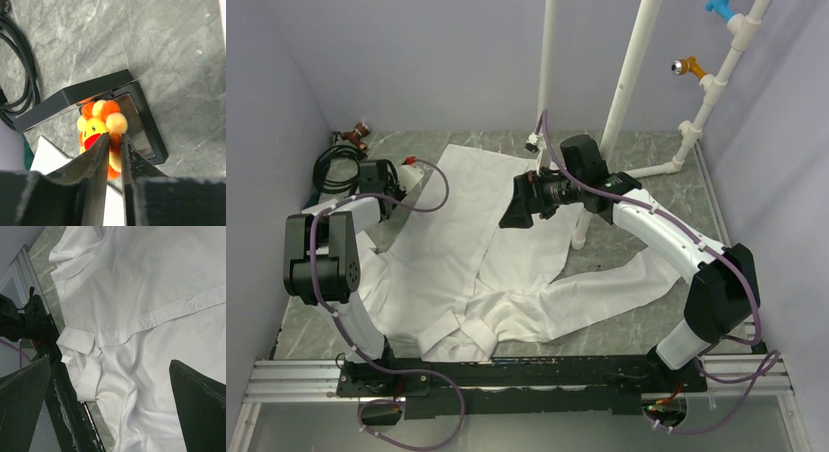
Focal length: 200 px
**How far in front of the tool tip does the brooch at pixel (x=96, y=127) sit along the tool axis, ignoring sideways offset?**
0.007 m

**Work out how far left or right the black tray at pixel (x=66, y=101) is from the claw.
[a] 0.026 m left [b] 0.026 m right**
a

**how much left or right till im lined up with the brooch at pixel (x=96, y=127)**
0.014 m left

